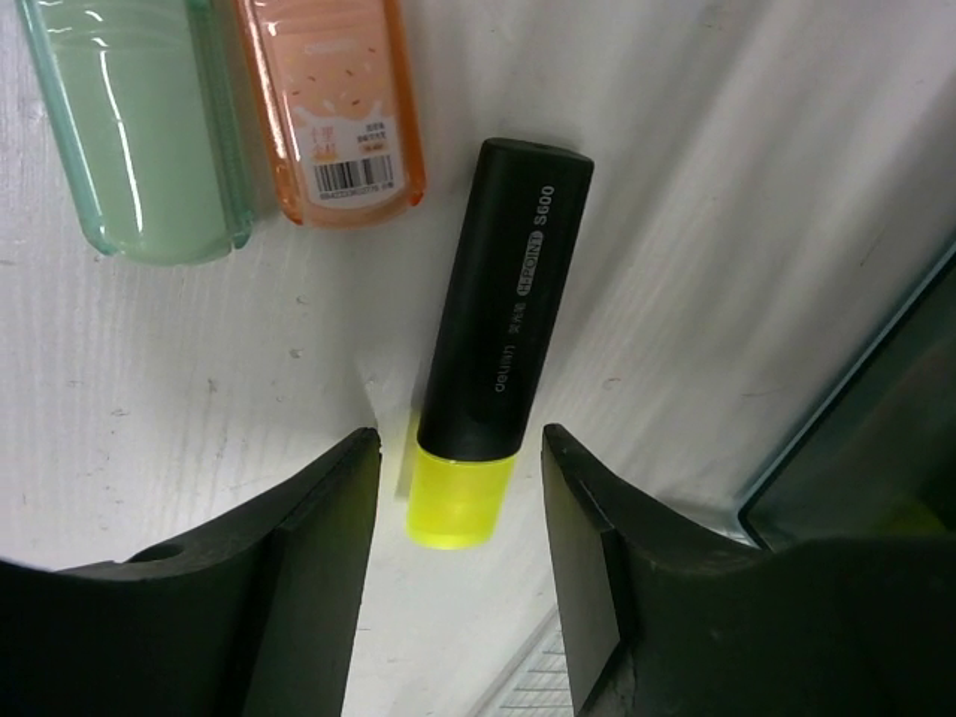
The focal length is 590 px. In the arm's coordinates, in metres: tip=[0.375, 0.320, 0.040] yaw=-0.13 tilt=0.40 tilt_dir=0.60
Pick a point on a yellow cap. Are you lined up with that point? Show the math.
Yellow cap: pixel (456, 493)
Going straight down, the gripper lands at: (460, 439)
Offset right in the image ~ -0.004 m
Offset up in the image ~ -0.012 m
Image right, in the arm's axes = (cos(yaw), sin(yaw)) = (cos(-0.13), sin(-0.13)) = (0.992, -0.130)
Image up, in the arm's axes = (-sin(yaw), cos(yaw)) = (0.130, 0.992)
Move = offset right * image right + offset up * image up = -0.004 * (0.992, -0.130) + (-0.012) * (0.130, 0.992) = (-0.006, -0.011) m
New position = tip + move = (0.375, 0.320) + (-0.006, -0.011) = (0.369, 0.309) m
Distance to move = sqrt((-0.006)**2 + (-0.011)**2) = 0.013 m
Lined up (within 0.02 m)? 0.013 < 0.02, so yes
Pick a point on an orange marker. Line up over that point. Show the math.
Orange marker: pixel (326, 59)
Going straight down, the gripper lands at: (460, 439)
Offset right in the image ~ -0.019 m
Offset up in the image ~ 0.087 m
Image right, in the arm's axes = (cos(yaw), sin(yaw)) = (cos(-0.13), sin(-0.13)) = (0.992, -0.130)
Image up, in the arm's axes = (-sin(yaw), cos(yaw)) = (0.130, 0.992)
Move = offset right * image right + offset up * image up = -0.019 * (0.992, -0.130) + 0.087 * (0.130, 0.992) = (-0.008, 0.089) m
New position = tip + move = (0.375, 0.320) + (-0.008, 0.089) = (0.367, 0.409) m
Distance to move = sqrt((-0.008)**2 + 0.089**2) = 0.089 m
Lined up before moving (within 0.02 m)? 0.089 >= 0.02, so no
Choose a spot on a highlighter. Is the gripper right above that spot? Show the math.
Highlighter: pixel (529, 193)
Going straight down, the gripper lands at: (460, 439)
Offset right in the image ~ 0.016 m
Offset up in the image ~ 0.062 m
Image right, in the arm's axes = (cos(yaw), sin(yaw)) = (cos(-0.13), sin(-0.13)) = (0.992, -0.130)
Image up, in the arm's axes = (-sin(yaw), cos(yaw)) = (0.130, 0.992)
Move = offset right * image right + offset up * image up = 0.016 * (0.992, -0.130) + 0.062 * (0.130, 0.992) = (0.024, 0.059) m
New position = tip + move = (0.375, 0.320) + (0.024, 0.059) = (0.399, 0.379) m
Distance to move = sqrt(0.024**2 + 0.059**2) = 0.064 m
Lined up (within 0.02 m)? 0.064 >= 0.02, so no
